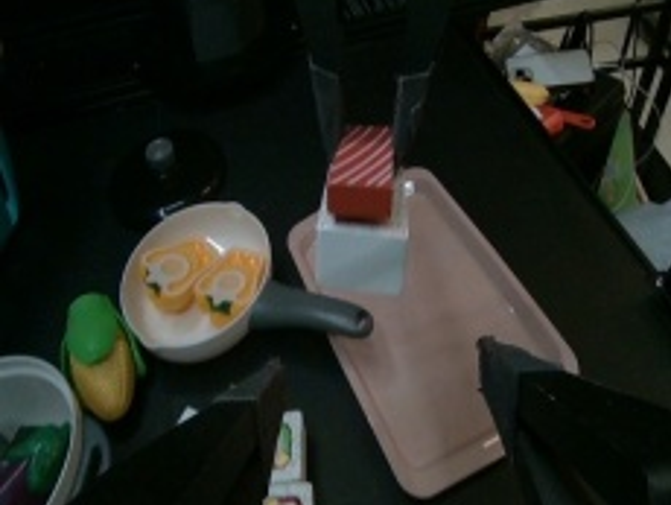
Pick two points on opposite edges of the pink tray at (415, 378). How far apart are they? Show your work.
True size ≈ 15.4 cm
Edges: (355, 390), (510, 271)
Size in the image = √((510 - 355)² + (390 - 271)²) = 195 px
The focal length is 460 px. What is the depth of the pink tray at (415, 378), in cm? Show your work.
Distance from the camera = focal length · true size / size in the image = 460 · 15.4 / 195 = 36.3 cm
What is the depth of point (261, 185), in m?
0.470
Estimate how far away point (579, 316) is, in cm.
38.0
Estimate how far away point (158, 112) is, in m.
0.541
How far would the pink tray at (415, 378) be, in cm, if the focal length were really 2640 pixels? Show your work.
Distance from the camera = focal length · true size / size in the image = 2640 · 15.4 / 195 = 208.5 cm
